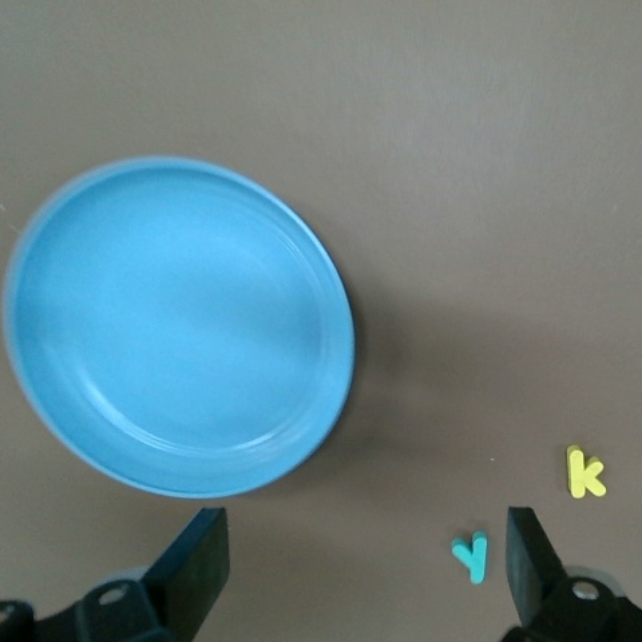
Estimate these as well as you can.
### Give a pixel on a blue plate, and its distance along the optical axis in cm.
[183, 328], 31.1 cm

